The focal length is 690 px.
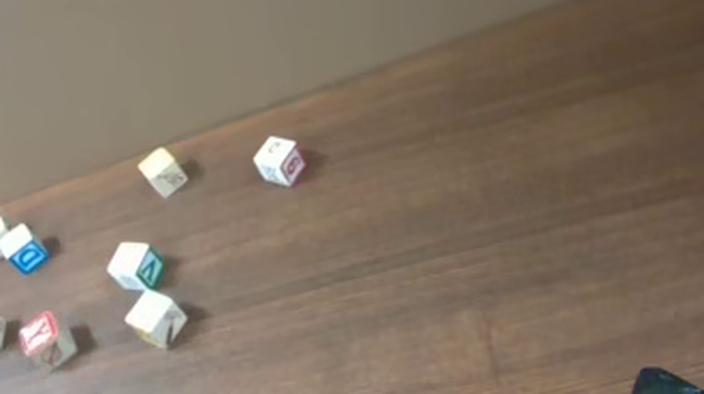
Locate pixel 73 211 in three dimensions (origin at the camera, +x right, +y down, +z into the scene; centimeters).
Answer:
(-28.5, 1.5, 68.8)

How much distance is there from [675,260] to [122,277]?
1.365 ft

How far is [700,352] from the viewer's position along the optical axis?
0.426 metres

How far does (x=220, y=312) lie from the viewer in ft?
1.801

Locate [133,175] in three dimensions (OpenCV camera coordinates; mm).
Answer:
(-224, -22, 693)

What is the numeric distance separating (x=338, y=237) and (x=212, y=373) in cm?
14.2

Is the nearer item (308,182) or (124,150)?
(308,182)

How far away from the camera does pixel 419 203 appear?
558mm

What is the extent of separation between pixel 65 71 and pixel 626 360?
52.5 cm

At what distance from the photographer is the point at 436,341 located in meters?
0.479

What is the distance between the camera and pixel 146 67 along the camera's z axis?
2.109ft

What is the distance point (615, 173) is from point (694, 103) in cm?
8.8

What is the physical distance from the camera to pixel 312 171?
2.028 ft

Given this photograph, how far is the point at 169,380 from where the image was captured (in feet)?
1.714

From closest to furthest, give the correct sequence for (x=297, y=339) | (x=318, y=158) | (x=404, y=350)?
(x=404, y=350), (x=297, y=339), (x=318, y=158)

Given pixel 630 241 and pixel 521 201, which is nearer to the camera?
pixel 630 241

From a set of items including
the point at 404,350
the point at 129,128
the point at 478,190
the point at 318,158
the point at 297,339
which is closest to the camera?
the point at 404,350

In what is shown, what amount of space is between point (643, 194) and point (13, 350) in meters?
0.523

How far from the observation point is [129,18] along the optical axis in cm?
60.2

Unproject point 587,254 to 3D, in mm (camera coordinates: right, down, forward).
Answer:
(158, 38, 487)

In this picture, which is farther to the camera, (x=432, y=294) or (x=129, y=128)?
(x=129, y=128)

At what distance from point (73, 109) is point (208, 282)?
0.241m

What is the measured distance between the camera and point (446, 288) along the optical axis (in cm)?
50.3
